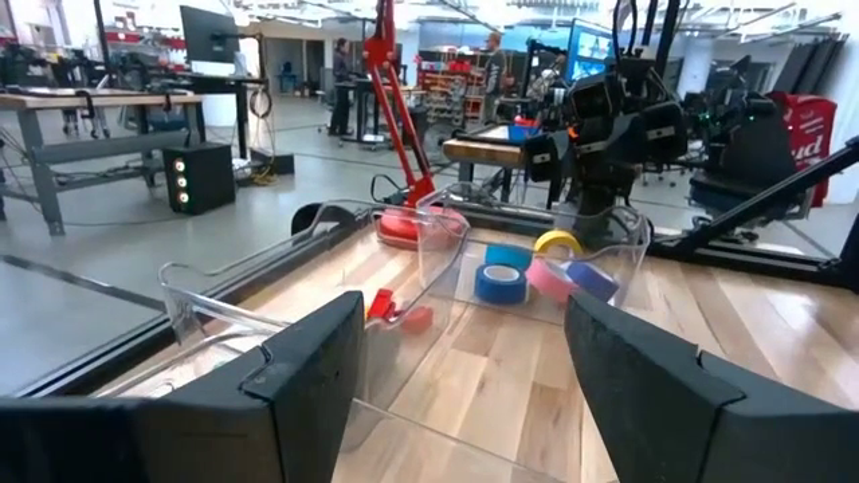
tool tip to the blue roll at (499, 282) along axis:
0.352 m
remaining stroke from the gripper tips to the pink tape roll at (546, 275):
0.365 m
left or right from the gripper to the pink tape roll at (546, 275):
Right
the blue roll at (499, 282) lateral side relative to the gripper:
Right
